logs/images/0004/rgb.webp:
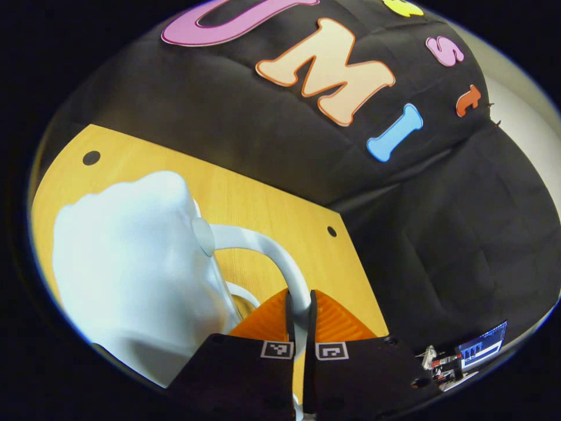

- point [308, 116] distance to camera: 44.9 centimetres
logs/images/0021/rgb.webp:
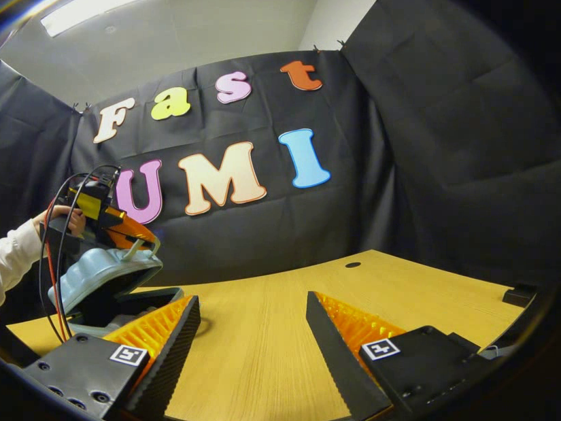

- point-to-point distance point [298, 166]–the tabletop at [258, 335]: 76.4 centimetres
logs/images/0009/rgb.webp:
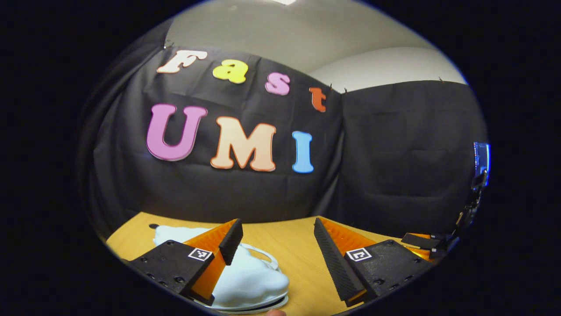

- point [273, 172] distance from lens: 76.2 centimetres
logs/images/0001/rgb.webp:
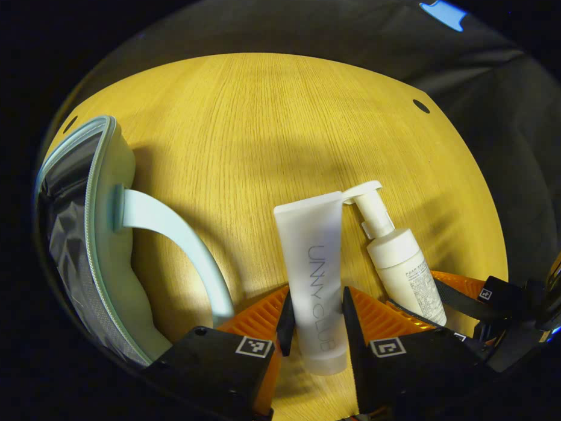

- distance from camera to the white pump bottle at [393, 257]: 13.8 centimetres
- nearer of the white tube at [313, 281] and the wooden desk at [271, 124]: the white tube
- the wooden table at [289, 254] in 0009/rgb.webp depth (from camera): 37.9 centimetres
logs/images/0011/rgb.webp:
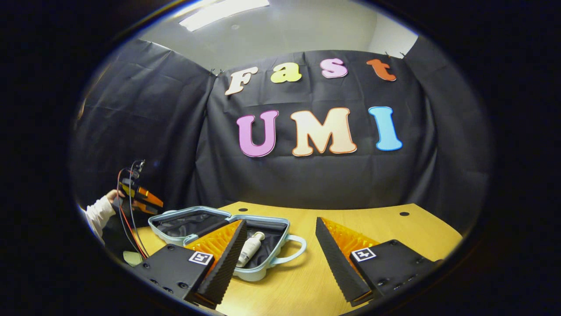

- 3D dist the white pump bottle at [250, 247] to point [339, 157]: 65.8 centimetres
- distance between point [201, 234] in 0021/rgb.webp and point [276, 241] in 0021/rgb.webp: 31.2 centimetres
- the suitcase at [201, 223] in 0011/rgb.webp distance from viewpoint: 42.9 centimetres
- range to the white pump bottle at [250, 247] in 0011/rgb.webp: 30.0 centimetres
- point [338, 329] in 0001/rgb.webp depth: 10.8 centimetres
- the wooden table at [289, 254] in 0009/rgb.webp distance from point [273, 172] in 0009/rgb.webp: 48.4 centimetres
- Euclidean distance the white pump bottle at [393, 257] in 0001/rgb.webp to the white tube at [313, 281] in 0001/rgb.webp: 8.3 centimetres
